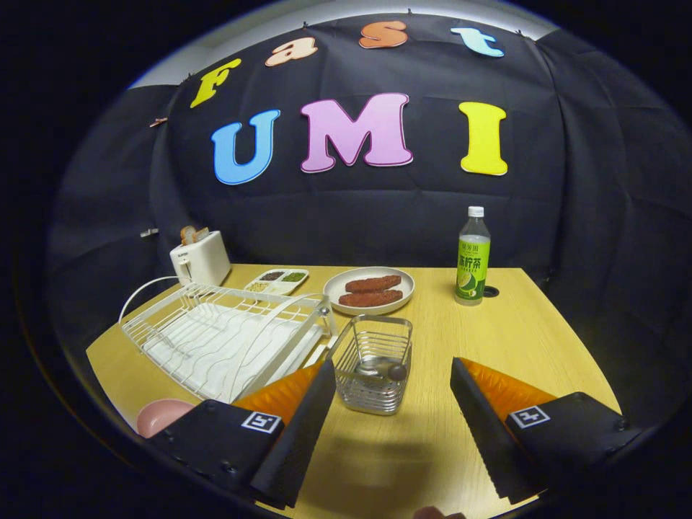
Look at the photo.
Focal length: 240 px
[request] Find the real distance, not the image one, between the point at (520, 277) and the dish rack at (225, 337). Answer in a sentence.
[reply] Measured in 3D, the distance from the point at (520, 277) to the dish rack at (225, 337) is 26.4 inches.
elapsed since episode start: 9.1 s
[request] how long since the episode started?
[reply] 9.1 s
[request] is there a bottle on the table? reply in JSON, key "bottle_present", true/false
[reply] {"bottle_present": true}
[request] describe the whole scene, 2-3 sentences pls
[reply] A light wooden table holds a white dish rack, a toaster, a wire basket, a plate of reddish-brown food, a sectioned tray and a green-labelled bottle. Behind it hangs a black curtain with colorful letters spelling "Fast UMI". Two gripper fingers with orange inner parts and square markers reach in from the bottom of the frame.
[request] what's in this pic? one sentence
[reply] A fisheye view of a wooden table with kitchen items on it, in front of a black curtain with colorful letters, with two gripper fingers in the foreground.
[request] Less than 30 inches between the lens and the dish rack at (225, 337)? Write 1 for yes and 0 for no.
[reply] 1
